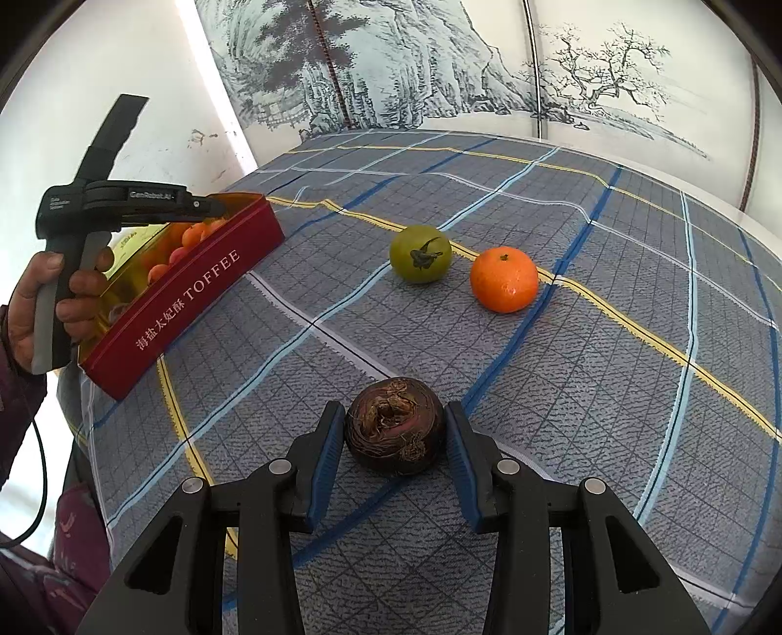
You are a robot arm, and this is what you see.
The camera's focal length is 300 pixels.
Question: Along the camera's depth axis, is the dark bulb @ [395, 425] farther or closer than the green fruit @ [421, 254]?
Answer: closer

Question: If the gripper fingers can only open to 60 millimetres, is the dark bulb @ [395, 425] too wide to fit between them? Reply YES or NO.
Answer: NO

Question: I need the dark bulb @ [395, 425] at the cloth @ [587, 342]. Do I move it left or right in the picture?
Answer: right

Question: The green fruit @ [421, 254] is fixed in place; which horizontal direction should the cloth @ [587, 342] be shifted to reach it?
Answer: left

